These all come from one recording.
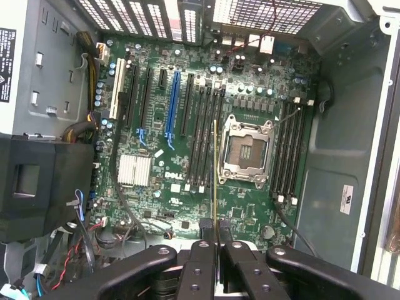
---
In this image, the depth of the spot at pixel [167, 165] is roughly 36.6 cm.
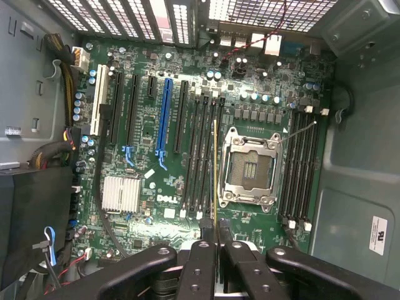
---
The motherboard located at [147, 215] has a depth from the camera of 31.5 cm.
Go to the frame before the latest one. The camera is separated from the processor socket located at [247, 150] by 36.3 cm.
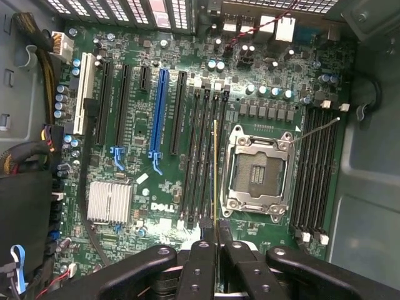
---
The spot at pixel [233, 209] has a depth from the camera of 27.4 cm.
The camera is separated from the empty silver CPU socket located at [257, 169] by 27.2 cm.
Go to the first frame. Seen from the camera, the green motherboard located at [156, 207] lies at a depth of 36.7 cm.
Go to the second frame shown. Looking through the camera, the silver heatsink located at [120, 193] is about 30.8 cm away.
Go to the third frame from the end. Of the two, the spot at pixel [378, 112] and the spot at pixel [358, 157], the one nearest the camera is the spot at pixel [378, 112].
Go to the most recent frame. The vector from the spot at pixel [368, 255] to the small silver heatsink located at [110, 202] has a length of 25.7 cm.
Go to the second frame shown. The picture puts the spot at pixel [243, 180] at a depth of 31.3 cm.
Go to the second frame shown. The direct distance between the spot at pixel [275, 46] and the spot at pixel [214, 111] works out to 10.3 cm.
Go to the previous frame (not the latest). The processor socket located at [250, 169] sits 31.3 cm from the camera.
